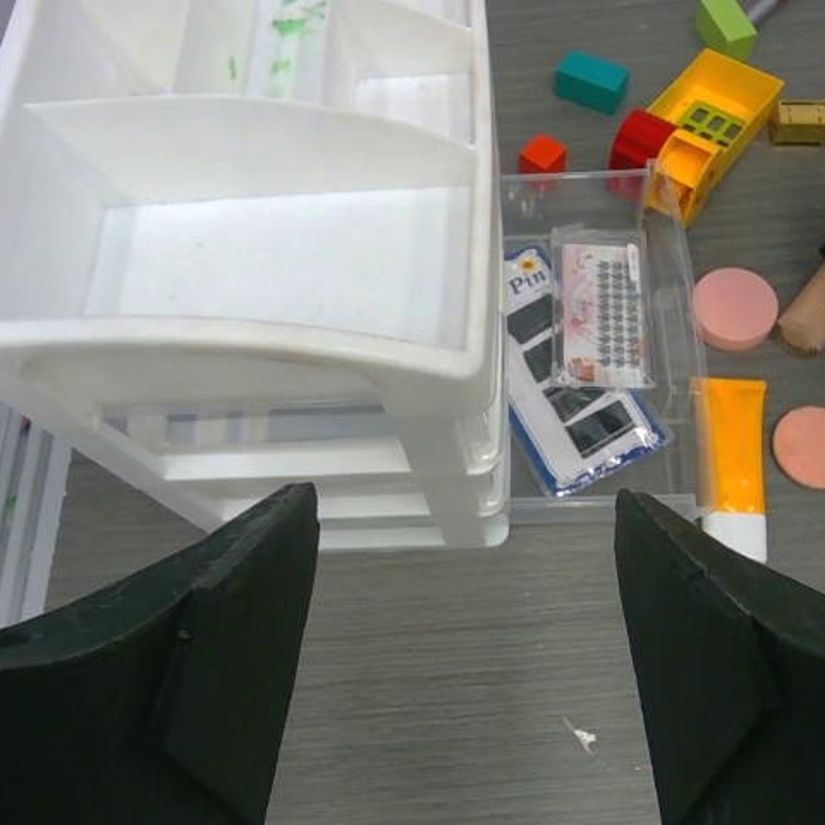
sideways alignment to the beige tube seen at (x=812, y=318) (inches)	8.3 right
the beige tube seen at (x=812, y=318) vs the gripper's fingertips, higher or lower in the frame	higher
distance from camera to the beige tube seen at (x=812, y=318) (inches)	17.9
